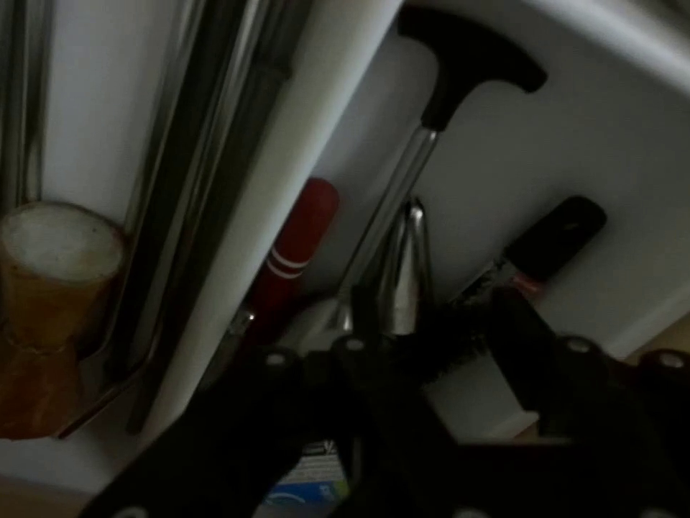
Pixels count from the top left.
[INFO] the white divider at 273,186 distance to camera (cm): 14.6
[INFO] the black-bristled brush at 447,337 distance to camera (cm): 20.4
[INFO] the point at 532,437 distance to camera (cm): 19.4
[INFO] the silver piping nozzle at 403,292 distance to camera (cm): 19.0
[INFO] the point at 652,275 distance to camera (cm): 16.3
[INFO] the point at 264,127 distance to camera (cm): 16.7
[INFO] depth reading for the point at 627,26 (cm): 10.8
